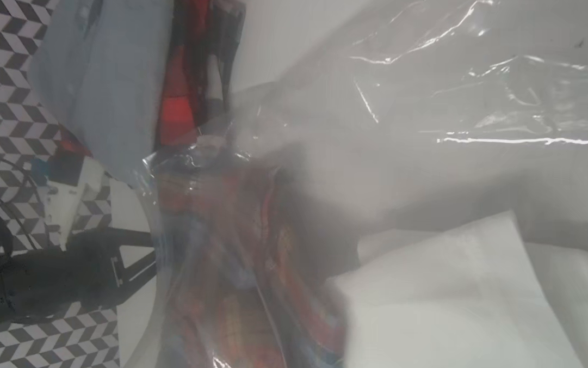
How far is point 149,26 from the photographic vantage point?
0.929 ft

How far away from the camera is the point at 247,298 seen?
242 mm

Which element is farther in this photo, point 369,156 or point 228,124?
point 228,124

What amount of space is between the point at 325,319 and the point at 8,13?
0.635 metres

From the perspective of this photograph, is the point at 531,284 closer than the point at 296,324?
Yes

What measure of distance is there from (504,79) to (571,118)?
33mm

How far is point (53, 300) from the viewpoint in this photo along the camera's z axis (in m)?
0.303

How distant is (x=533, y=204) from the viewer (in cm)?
18.2

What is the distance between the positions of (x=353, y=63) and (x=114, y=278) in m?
0.280

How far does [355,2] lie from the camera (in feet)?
0.808

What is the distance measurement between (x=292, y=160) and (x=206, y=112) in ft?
0.317

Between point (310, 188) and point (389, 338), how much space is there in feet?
0.401

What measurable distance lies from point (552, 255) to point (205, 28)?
0.278 meters

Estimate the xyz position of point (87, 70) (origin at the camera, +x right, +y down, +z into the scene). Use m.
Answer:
(-0.204, -0.104, 0.348)

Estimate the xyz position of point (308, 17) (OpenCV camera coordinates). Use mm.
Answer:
(10, -112, 273)

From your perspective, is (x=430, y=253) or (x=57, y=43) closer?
(x=430, y=253)

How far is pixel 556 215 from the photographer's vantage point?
0.580 feet

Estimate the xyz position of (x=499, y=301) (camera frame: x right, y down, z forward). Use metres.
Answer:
(0.082, 0.045, 0.153)

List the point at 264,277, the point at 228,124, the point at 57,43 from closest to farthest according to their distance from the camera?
the point at 264,277 → the point at 228,124 → the point at 57,43

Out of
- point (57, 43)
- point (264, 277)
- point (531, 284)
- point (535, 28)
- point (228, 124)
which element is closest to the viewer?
point (531, 284)

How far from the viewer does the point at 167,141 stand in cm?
32.3

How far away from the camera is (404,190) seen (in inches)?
8.80

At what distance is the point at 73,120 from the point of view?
0.386 m
